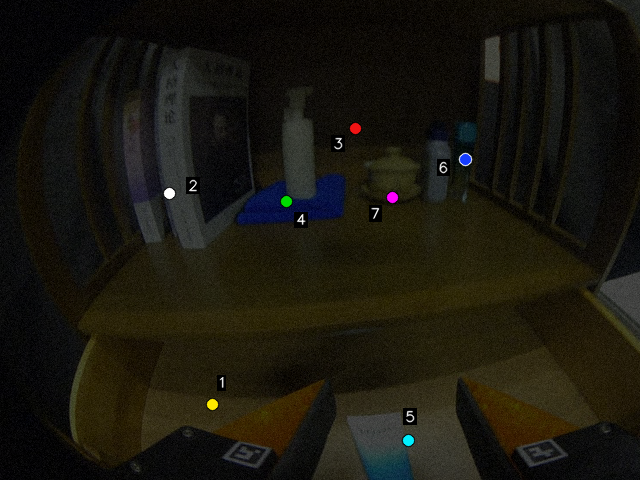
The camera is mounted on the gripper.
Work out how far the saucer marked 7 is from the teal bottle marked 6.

distance from the saucer marked 7 to the teal bottle marked 6 is roughly 14.0 centimetres

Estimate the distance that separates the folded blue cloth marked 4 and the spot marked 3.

The straight-line distance between the folded blue cloth marked 4 and the spot marked 3 is 20.4 centimetres.

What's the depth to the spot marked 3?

As far as I can tell, the spot marked 3 is 44.0 centimetres from the camera.

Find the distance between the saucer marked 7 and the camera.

Relative to the camera, the saucer marked 7 sits at a depth of 37.1 centimetres.

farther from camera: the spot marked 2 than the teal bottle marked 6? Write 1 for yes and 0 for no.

0

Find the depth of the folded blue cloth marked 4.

The estimated depth of the folded blue cloth marked 4 from the camera is 35.2 centimetres.

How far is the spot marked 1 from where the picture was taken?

The spot marked 1 sits 23.7 centimetres from the camera.

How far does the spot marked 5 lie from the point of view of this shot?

The spot marked 5 has a depth from the camera of 17.7 centimetres.

